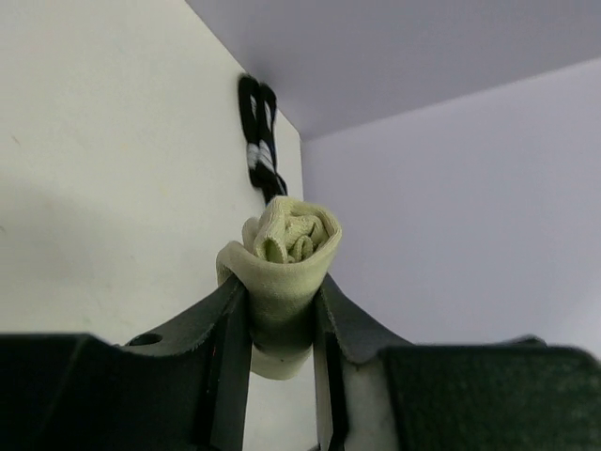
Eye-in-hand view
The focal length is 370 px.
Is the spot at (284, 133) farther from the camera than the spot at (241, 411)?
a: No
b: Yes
b: Yes
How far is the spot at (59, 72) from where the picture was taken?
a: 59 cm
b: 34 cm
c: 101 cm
b: 34 cm
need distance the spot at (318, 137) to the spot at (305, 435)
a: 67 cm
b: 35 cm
a: 67 cm
